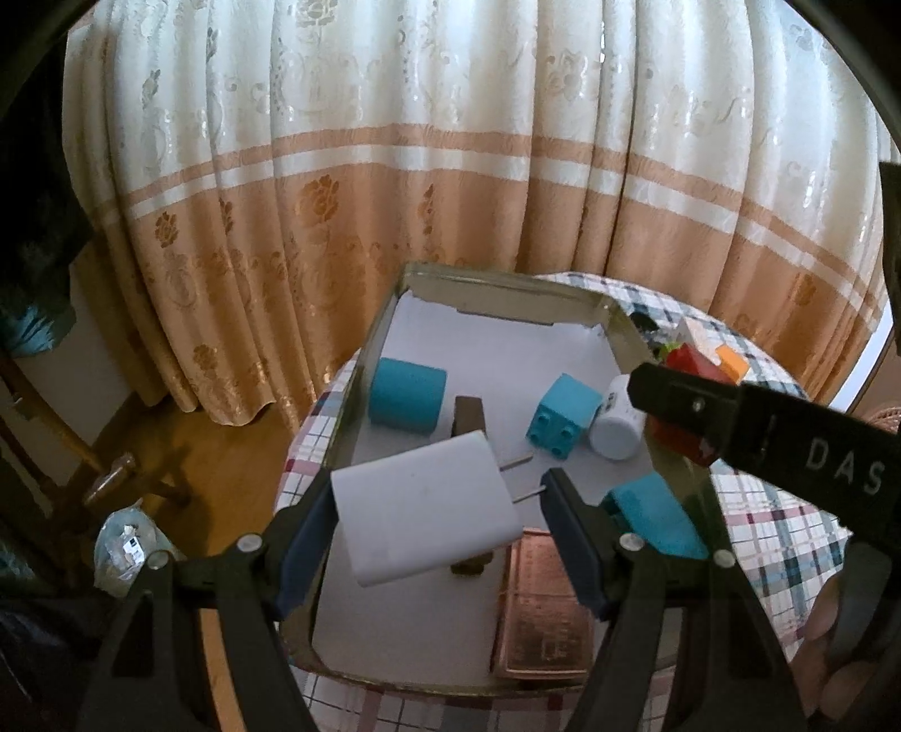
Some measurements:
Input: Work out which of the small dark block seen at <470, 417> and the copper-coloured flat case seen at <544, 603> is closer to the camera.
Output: copper-coloured flat case
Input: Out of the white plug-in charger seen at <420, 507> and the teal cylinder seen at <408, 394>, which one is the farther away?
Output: teal cylinder
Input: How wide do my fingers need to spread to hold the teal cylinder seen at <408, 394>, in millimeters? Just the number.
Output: 39
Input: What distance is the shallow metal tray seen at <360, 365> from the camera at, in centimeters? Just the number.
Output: 18.2
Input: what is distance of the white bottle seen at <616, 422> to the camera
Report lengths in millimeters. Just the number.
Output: 183
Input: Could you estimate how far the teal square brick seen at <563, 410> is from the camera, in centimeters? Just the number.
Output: 18.8
